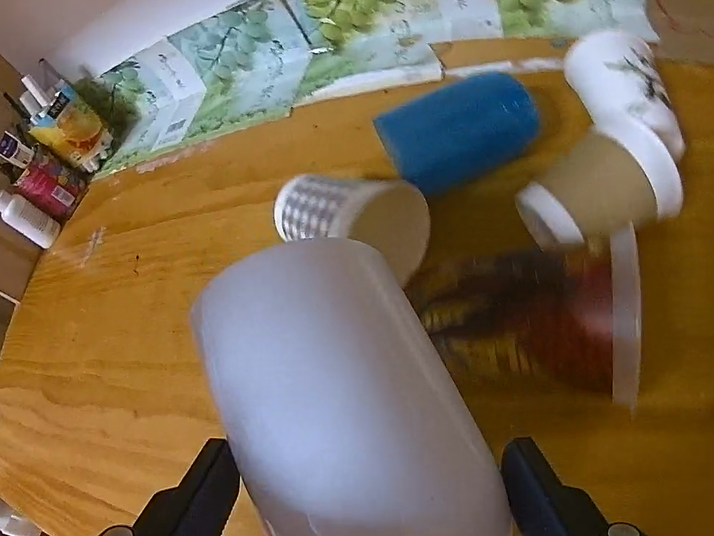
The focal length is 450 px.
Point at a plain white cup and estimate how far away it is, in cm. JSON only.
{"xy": [363, 457], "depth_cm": 9.0}
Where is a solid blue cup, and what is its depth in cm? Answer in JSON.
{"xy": [464, 129], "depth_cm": 25.7}
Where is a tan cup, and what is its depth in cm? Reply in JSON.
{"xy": [618, 178], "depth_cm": 19.8}
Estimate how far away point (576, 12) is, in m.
0.325
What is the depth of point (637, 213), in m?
0.203
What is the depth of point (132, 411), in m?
0.324
